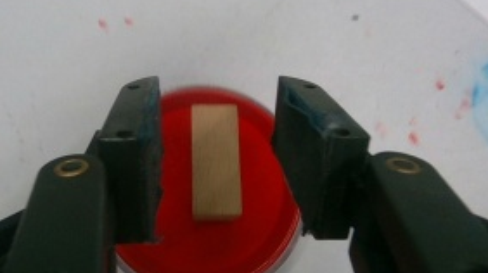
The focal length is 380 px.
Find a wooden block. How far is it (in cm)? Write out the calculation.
Pixel: (215, 139)
Edge pixels: (217, 106), (217, 220)
Apparent size = 220 − 106 = 114 px
Actual size ≈ 4.2 cm
Distance = focal length × actual size / apparent size = 380 × 4.2 / 114 = 14.0 cm
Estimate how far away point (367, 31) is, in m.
0.174
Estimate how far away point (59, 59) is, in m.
0.167
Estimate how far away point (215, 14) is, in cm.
17.5
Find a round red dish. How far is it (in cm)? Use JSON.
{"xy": [210, 258], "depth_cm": 13.2}
